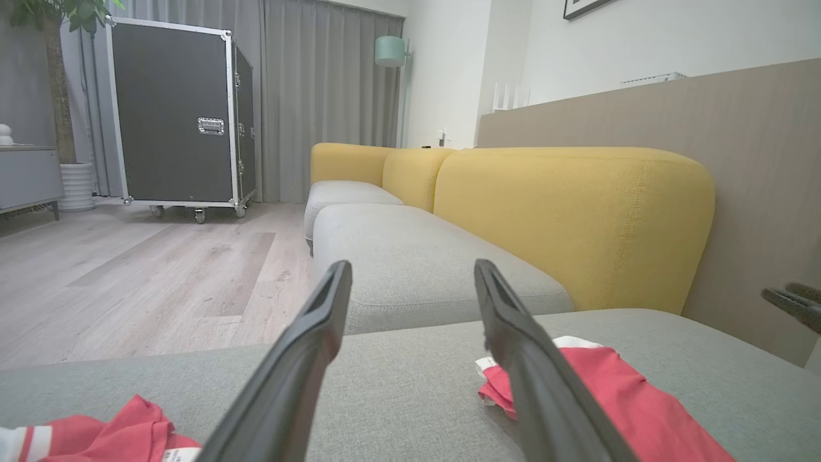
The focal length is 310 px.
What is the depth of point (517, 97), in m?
1.84
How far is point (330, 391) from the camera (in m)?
0.30
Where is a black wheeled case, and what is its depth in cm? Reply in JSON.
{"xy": [180, 115], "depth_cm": 201.8}
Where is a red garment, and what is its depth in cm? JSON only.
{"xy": [616, 398], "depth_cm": 25.7}
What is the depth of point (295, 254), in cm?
180.7
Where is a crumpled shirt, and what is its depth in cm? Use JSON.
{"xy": [97, 430], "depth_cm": 20.1}
